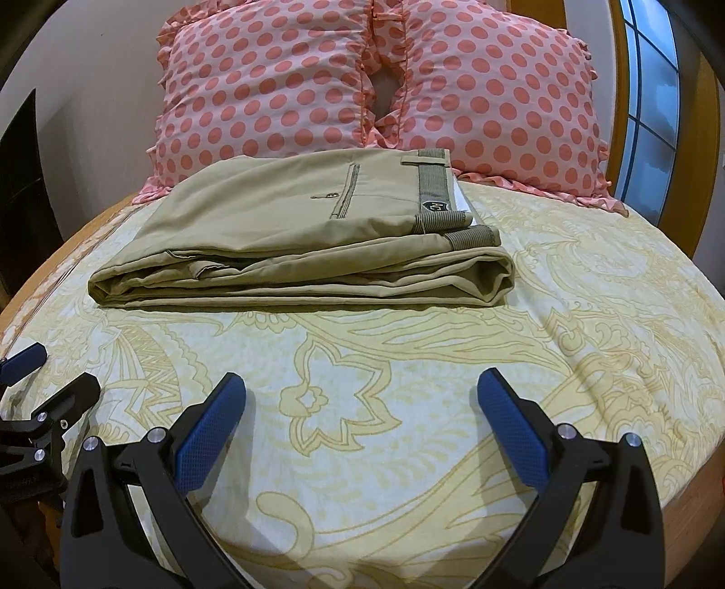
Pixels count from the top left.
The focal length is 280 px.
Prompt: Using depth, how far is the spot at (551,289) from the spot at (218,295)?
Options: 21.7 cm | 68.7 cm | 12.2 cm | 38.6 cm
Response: 21.7 cm

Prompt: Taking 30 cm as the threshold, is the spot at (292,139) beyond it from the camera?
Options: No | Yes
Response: Yes

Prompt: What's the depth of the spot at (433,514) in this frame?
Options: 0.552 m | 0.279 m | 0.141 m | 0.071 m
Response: 0.071 m

